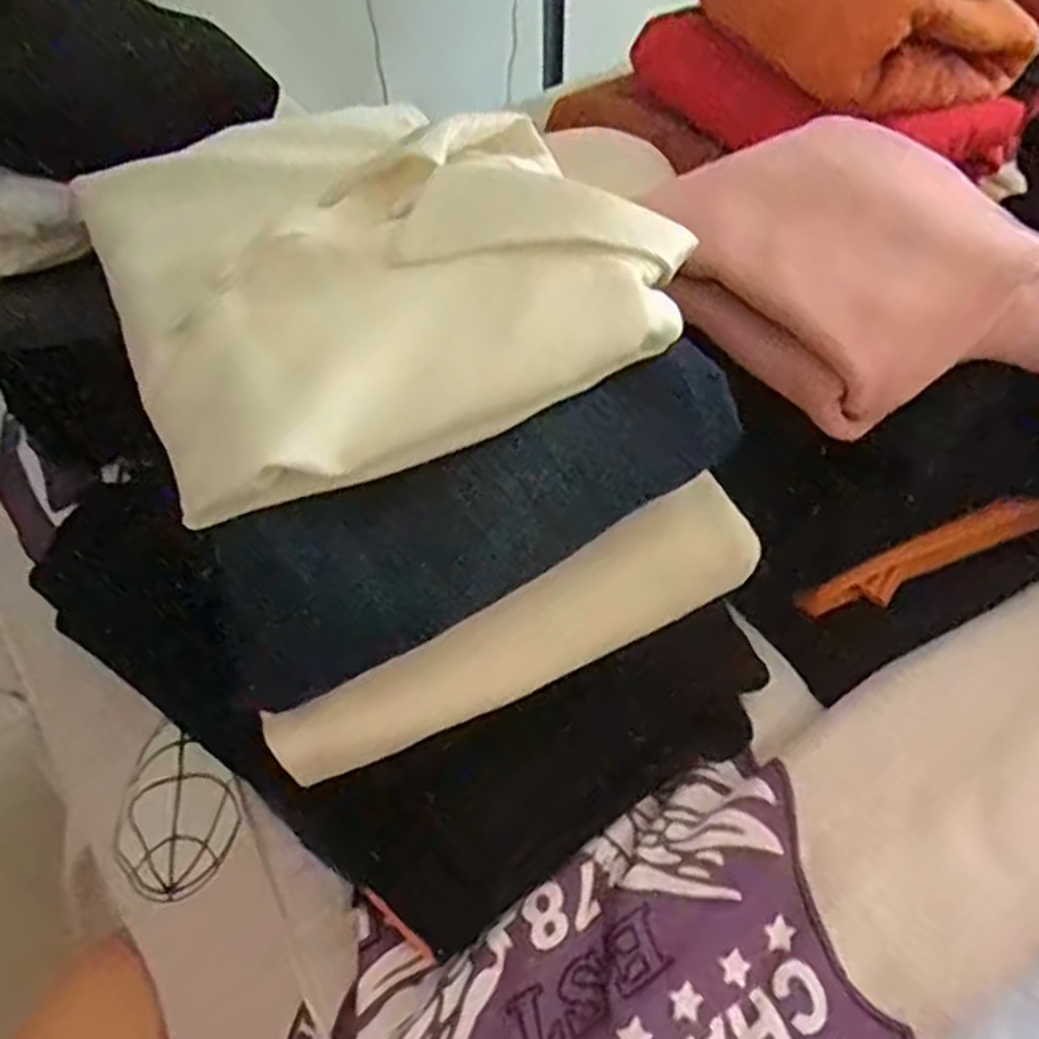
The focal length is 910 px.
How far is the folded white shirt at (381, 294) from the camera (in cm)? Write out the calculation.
Opposite edges: (144, 412), (692, 234)
Actual span ≈ 26.3 cm
Span in the image = √((692 - 144)² + (412 - 234)²) = 576 px
Distance = focal length × actual span / span in the image = 910 × 26.3 / 576 = 41.6 cm
